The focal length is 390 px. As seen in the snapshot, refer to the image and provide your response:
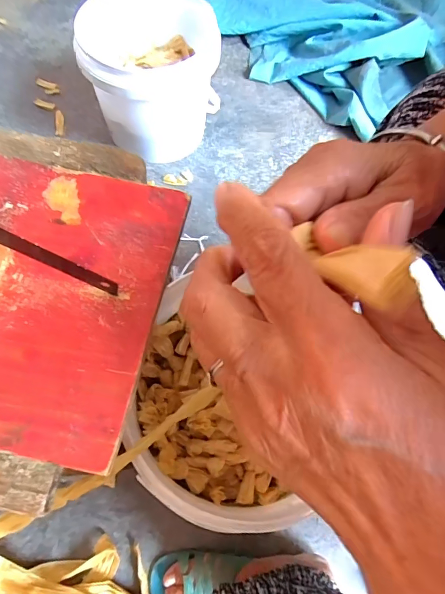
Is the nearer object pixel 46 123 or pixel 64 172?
pixel 64 172

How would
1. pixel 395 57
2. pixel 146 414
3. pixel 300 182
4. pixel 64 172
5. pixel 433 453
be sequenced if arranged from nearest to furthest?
pixel 433 453 < pixel 300 182 < pixel 64 172 < pixel 146 414 < pixel 395 57

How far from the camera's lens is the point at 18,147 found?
10.40 inches

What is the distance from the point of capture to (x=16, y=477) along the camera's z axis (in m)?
0.188

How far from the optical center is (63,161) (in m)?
0.262

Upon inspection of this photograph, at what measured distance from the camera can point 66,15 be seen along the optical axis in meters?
0.963

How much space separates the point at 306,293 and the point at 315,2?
1.103m

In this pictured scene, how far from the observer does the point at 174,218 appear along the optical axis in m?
0.237

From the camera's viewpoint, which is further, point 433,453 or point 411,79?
point 411,79

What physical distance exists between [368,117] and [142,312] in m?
0.836

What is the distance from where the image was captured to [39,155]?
10.34 inches

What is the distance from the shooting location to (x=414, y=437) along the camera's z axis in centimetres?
10.8

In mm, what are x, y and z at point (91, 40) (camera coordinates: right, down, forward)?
(-273, -528, 762)

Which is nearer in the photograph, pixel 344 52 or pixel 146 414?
pixel 146 414

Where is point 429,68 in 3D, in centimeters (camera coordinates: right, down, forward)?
(48.6, -54.3, 92.2)

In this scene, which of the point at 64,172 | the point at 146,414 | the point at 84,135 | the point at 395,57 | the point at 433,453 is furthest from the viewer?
the point at 395,57

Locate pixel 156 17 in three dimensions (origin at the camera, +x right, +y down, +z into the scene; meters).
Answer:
(-0.129, -0.538, 0.716)

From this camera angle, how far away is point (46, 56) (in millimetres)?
899

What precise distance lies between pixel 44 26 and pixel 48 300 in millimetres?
1084

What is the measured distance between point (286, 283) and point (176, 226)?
13.1 cm

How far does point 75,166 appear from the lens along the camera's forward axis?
0.854 feet

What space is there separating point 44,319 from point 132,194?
0.310 feet

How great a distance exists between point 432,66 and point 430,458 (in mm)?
1099
